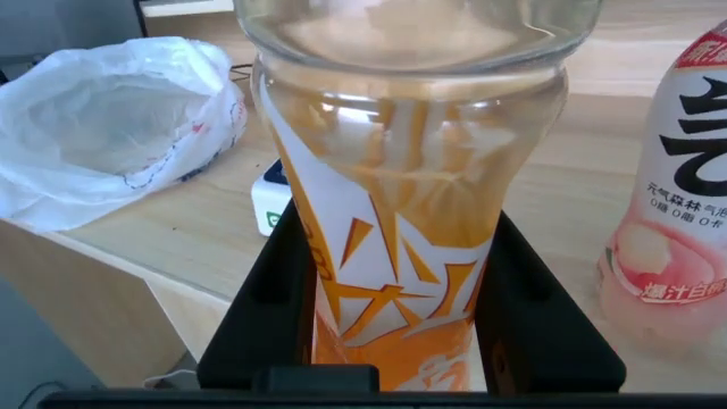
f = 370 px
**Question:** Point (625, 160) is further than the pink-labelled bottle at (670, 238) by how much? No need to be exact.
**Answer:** Around 20 cm.

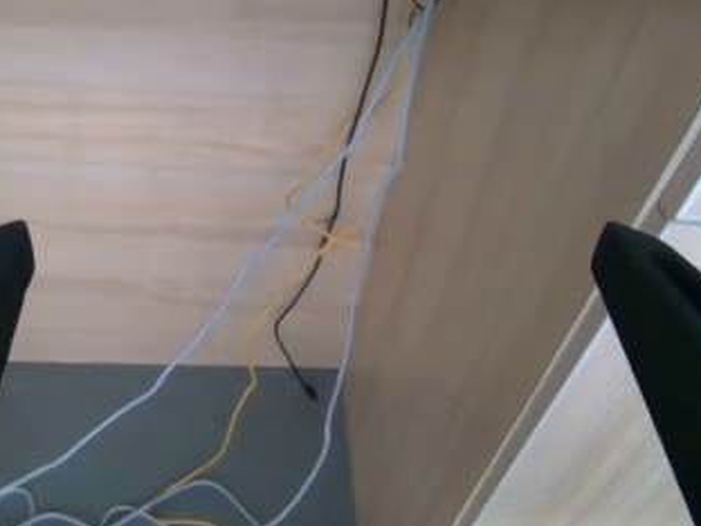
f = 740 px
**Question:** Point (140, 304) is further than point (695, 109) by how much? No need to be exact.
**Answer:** Around 77 cm.

